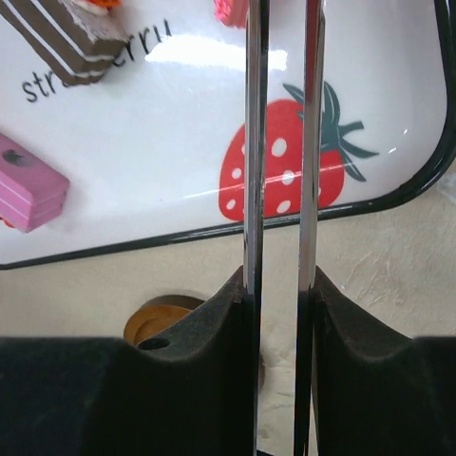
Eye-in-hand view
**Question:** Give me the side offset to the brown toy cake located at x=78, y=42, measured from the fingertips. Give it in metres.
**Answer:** 0.093 metres left

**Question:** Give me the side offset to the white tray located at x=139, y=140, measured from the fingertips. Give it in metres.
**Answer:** 0.080 metres left

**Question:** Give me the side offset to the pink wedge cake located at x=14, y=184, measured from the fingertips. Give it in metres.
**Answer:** 0.154 metres left

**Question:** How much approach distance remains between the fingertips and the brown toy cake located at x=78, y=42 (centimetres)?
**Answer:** 9.4 centimetres

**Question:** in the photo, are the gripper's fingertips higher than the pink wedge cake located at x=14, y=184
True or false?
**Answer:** False

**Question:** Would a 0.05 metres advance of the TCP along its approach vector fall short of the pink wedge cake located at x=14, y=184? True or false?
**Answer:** True

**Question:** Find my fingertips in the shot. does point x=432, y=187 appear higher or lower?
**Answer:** Higher

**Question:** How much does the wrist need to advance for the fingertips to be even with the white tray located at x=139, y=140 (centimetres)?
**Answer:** 9.2 centimetres

